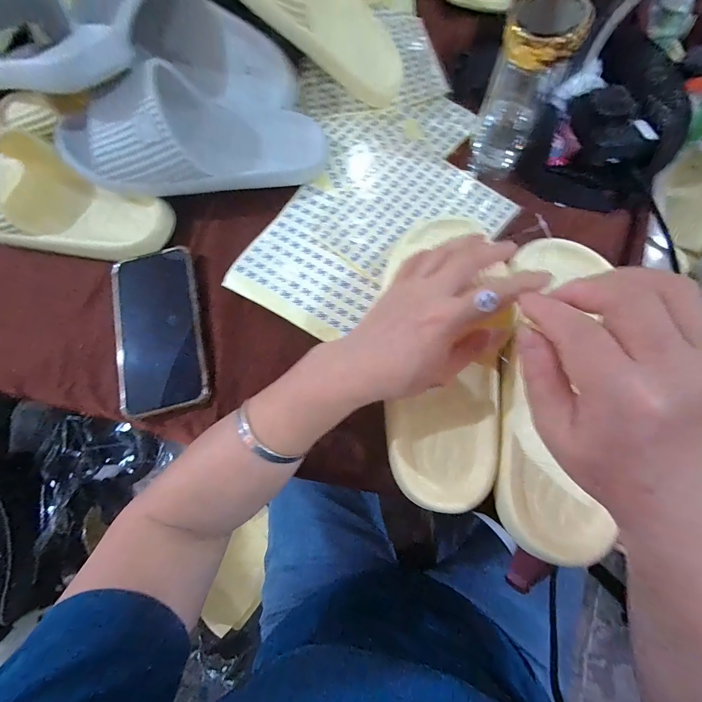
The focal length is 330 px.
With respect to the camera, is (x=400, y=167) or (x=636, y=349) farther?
(x=400, y=167)

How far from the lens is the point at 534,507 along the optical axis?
24.8cm

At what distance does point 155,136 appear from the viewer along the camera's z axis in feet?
1.016

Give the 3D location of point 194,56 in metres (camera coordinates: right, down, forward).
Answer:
(-0.203, -0.384, 0.435)

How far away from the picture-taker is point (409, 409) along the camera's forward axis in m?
0.275

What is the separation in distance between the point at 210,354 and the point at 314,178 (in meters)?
0.232

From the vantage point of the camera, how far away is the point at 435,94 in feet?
1.369

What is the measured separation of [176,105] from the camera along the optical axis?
0.315 metres

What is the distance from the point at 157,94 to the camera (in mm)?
305

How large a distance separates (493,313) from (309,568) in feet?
1.344

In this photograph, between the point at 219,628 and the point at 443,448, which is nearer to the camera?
the point at 443,448

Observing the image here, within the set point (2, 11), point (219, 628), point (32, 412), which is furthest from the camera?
point (32, 412)

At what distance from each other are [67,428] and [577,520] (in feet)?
2.320

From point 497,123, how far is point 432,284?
9.86 inches

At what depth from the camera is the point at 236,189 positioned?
0.366 m

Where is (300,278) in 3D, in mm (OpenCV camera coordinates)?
(-50, -72, 335)

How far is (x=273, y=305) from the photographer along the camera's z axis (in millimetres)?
323

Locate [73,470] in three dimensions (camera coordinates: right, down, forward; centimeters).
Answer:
(-43.2, 18.5, 52.0)

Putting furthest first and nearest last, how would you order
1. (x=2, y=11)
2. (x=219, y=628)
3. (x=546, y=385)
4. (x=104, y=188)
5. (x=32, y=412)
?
(x=32, y=412) > (x=219, y=628) > (x=2, y=11) > (x=104, y=188) > (x=546, y=385)

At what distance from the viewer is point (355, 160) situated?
1.275ft

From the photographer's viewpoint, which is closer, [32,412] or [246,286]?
[246,286]

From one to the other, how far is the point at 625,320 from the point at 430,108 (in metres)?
0.389

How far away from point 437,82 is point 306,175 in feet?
0.702
